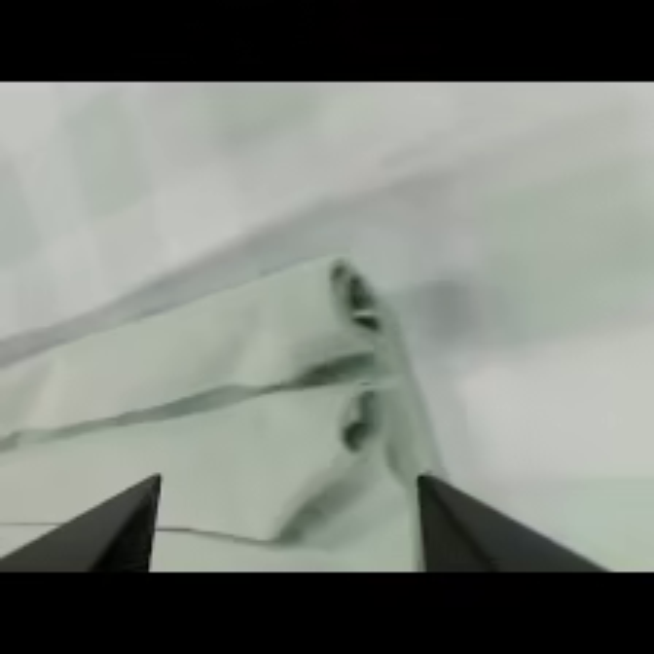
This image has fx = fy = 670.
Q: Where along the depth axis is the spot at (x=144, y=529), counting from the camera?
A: 178 mm
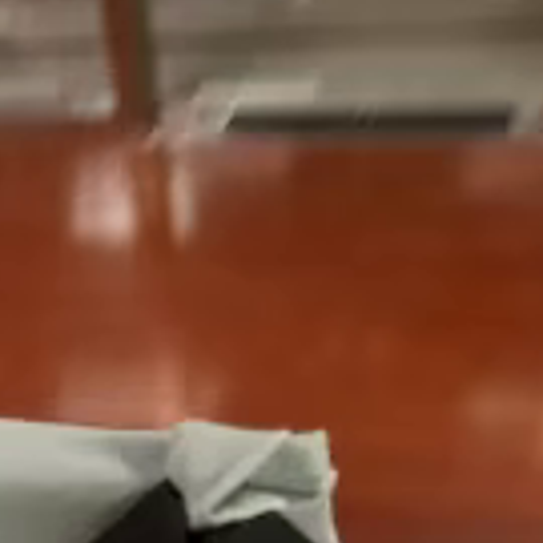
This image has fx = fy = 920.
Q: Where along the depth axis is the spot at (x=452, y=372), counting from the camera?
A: 1044 mm
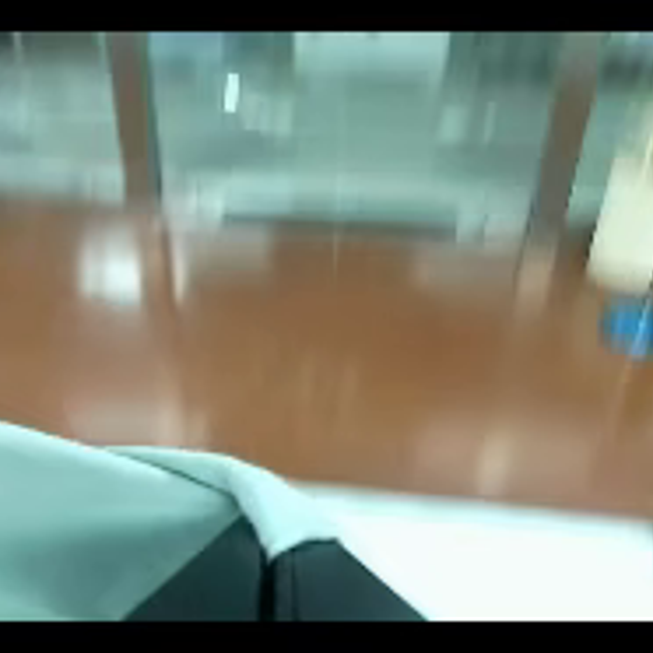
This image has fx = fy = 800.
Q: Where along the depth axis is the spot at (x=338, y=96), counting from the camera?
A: 1490 mm
